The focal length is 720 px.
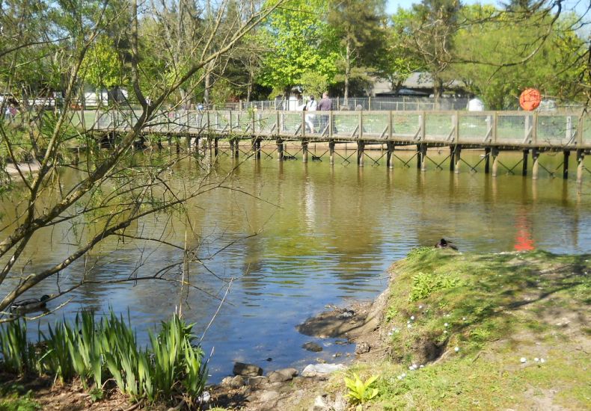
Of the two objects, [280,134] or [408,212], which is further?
[280,134]

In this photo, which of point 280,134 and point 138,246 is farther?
point 280,134

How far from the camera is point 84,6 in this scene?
608cm

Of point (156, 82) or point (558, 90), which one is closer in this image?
point (156, 82)

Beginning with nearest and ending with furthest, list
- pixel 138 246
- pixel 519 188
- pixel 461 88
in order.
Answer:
pixel 138 246 < pixel 519 188 < pixel 461 88

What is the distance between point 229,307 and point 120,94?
489 centimetres

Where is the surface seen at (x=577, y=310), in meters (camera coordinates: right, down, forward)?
(2.77, 1.03, 7.08)

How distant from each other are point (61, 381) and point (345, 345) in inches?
145

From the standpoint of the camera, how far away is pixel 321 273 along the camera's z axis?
42.1 feet

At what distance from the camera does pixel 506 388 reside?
18.2 feet

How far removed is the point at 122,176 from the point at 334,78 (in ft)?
170

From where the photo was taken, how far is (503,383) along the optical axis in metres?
5.64

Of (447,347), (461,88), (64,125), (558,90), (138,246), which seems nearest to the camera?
(64,125)

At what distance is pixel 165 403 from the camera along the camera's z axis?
6215 millimetres

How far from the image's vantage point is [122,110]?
6.46m

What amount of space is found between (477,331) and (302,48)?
52.6 m

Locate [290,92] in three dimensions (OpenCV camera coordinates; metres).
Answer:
(-0.41, -9.52, 60.69)

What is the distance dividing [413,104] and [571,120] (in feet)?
94.6

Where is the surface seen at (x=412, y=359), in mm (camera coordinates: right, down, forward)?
(1184, 1562, 7305)

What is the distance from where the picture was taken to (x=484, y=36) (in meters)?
42.7

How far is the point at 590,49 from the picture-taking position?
7410 mm

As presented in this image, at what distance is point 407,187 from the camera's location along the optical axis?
83.6 feet

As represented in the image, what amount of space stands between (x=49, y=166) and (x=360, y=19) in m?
47.3
